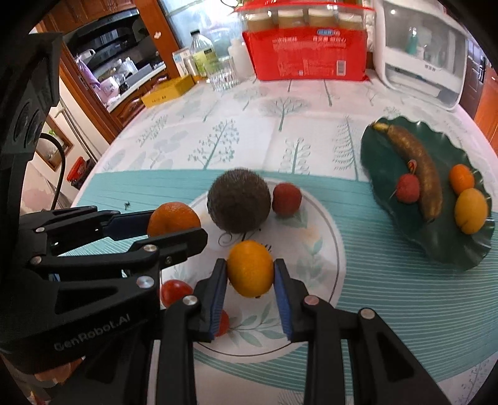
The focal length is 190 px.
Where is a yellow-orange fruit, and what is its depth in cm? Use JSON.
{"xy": [251, 268], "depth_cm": 10.5}
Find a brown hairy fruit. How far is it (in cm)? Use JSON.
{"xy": [238, 204], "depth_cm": 15.7}
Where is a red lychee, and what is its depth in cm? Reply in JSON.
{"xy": [286, 199], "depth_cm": 17.6}
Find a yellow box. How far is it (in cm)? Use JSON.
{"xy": [168, 90], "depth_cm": 47.4}
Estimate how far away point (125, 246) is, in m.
0.232
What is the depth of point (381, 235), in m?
0.159
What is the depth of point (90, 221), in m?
0.097
